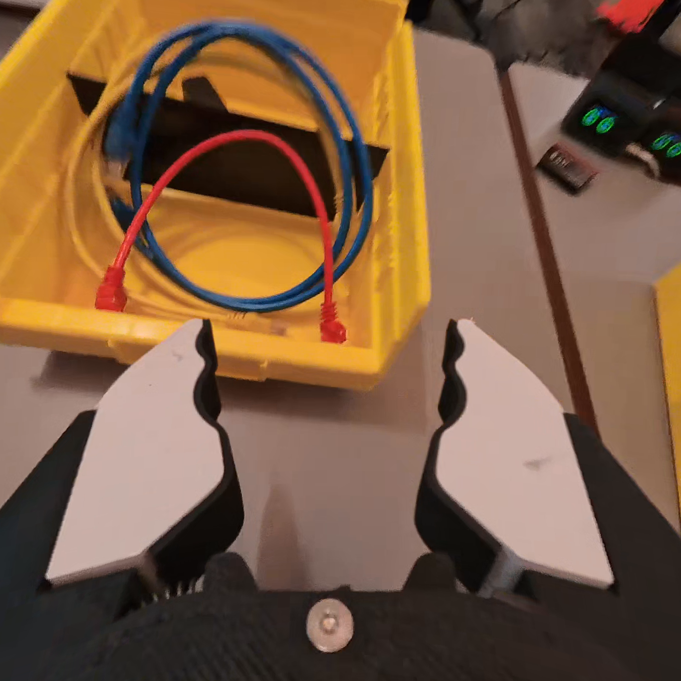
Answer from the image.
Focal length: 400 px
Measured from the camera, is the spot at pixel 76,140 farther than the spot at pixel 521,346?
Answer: nope
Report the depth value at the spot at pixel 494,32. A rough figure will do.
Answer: approx. 221 cm
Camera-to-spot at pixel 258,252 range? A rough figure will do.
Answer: approx. 30 cm
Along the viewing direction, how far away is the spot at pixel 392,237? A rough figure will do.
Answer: approx. 23 cm
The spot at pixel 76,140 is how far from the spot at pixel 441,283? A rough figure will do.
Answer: approx. 27 cm
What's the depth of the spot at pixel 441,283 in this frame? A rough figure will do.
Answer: approx. 33 cm
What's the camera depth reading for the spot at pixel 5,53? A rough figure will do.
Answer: approx. 34 cm
